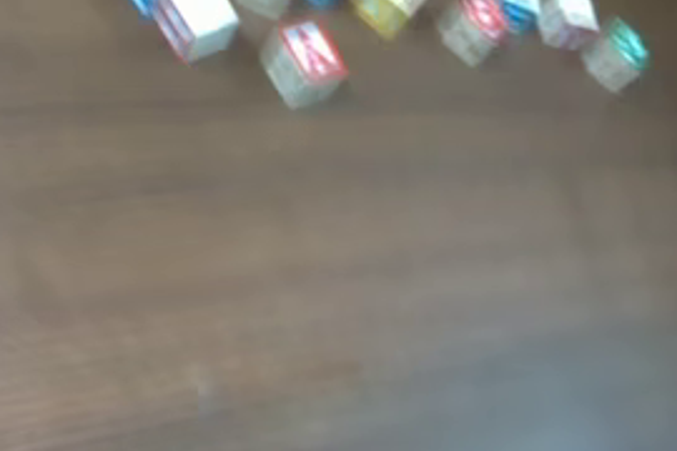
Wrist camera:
* **the bee block seen at (304, 68) width, estimated (inches):** 1.6
* **the bee block seen at (304, 68) camera range (inches):** 17.8
